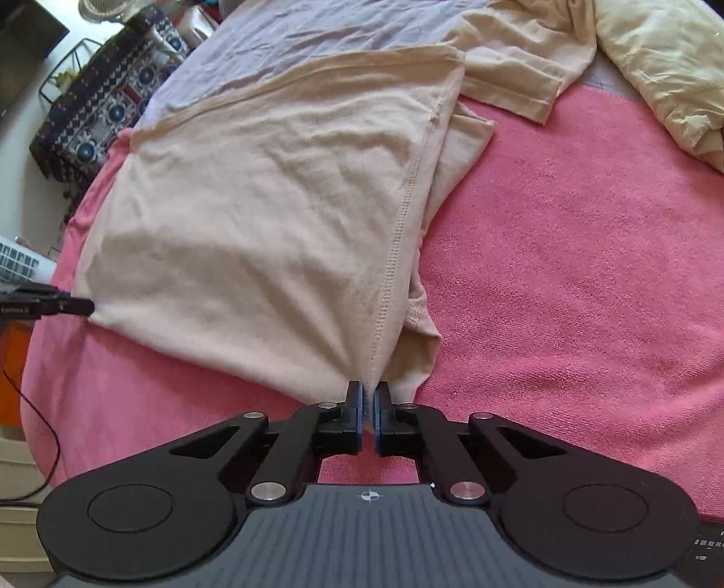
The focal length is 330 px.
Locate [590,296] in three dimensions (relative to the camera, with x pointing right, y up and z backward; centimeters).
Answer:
(11.9, 0.8, -15.5)

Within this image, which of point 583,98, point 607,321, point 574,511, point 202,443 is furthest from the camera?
point 583,98

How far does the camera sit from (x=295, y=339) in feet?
0.572

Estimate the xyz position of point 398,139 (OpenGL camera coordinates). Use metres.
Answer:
(0.016, 0.095, -0.170)

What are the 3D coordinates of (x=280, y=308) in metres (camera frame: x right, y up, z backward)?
(-0.050, 0.001, -0.186)

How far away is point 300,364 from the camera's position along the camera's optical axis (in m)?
0.163

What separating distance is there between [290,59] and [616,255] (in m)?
0.386

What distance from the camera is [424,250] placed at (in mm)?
189

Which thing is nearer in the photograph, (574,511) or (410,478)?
(574,511)

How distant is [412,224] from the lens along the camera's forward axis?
15.6 cm

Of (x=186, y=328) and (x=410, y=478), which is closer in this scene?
(x=410, y=478)

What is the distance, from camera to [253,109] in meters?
0.260

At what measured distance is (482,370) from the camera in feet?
0.531

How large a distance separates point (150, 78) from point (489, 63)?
1446 mm

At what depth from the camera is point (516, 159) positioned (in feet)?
0.618

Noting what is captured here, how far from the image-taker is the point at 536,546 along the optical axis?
0.127 ft

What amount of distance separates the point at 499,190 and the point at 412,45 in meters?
0.208

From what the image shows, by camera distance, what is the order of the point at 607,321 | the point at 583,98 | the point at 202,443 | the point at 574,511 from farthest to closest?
the point at 583,98 → the point at 607,321 → the point at 202,443 → the point at 574,511

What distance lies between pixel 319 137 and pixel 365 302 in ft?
0.444

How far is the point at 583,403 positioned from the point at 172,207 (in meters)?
0.323

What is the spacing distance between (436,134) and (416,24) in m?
0.237

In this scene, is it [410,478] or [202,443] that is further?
[410,478]

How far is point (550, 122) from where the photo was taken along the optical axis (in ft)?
0.618
